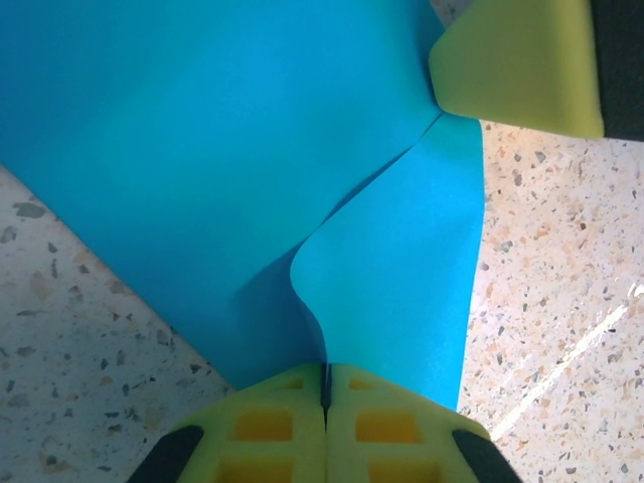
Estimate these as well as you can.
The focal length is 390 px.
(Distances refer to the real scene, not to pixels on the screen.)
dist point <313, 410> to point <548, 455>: 3.7 inches
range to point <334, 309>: 3.7 inches
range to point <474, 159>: 3.9 inches
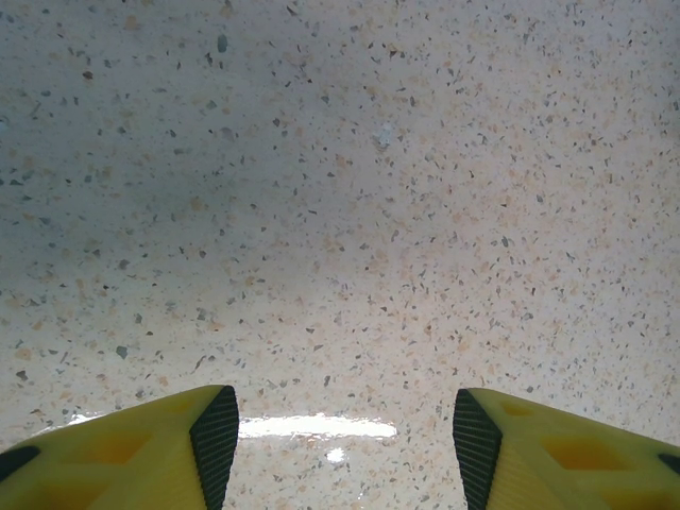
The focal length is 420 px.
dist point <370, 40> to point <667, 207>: 7.2 inches
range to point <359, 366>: 6.5 inches
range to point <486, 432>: 3.0 inches
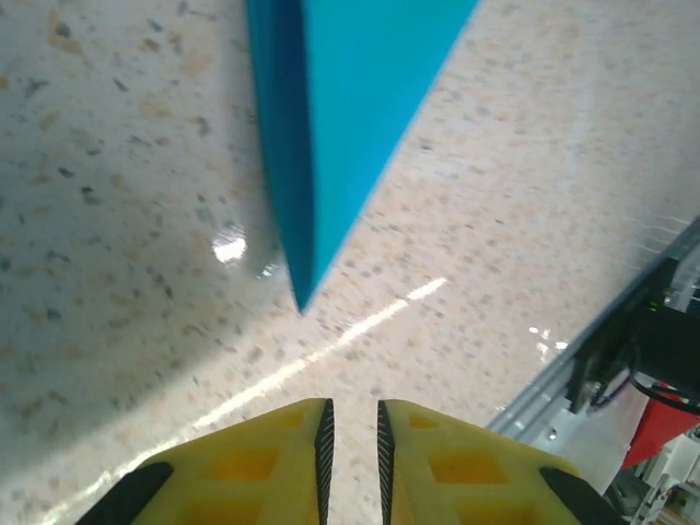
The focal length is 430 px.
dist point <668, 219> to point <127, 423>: 17.3 inches
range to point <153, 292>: 3.5 inches
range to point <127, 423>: 3.7 inches
